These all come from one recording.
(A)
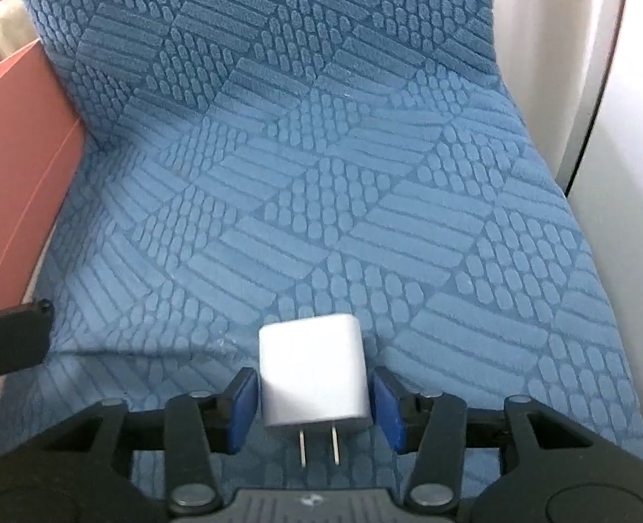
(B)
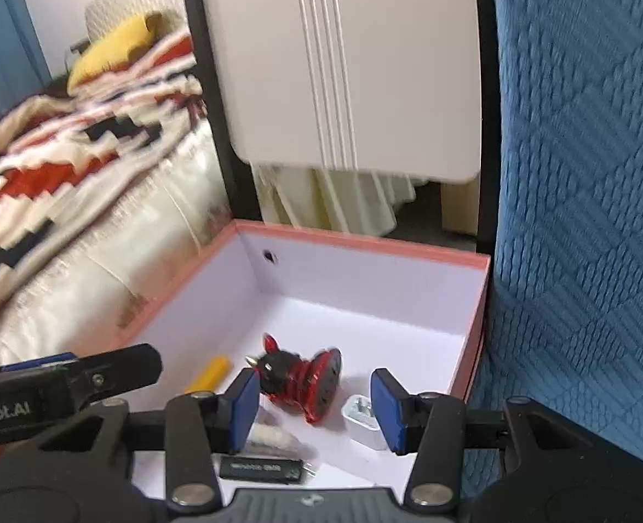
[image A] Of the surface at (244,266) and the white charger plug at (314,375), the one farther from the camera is the surface at (244,266).
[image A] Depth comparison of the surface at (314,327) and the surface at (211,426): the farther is the surface at (314,327).
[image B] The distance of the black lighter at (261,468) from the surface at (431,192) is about 903 millimetres.
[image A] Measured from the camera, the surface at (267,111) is 292 millimetres away.
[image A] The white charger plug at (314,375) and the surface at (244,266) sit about 100 millimetres from each other.
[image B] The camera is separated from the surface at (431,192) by 1068 millimetres.
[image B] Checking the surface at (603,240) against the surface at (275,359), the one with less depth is the surface at (603,240).
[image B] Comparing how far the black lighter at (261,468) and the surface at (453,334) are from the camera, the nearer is the black lighter at (261,468).
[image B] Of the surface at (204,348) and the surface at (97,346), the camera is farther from the surface at (204,348).
